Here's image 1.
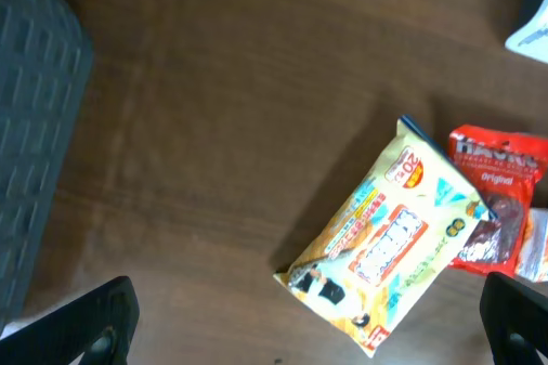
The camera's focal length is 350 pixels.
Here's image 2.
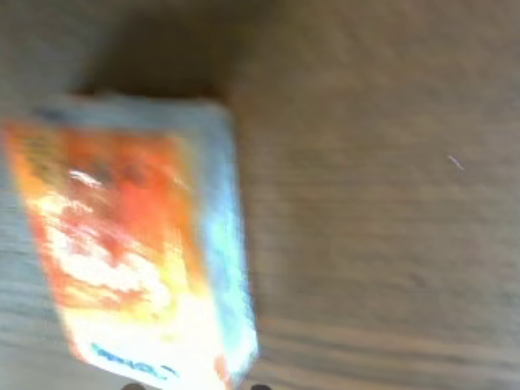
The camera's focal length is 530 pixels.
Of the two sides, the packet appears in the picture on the left.
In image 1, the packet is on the right.
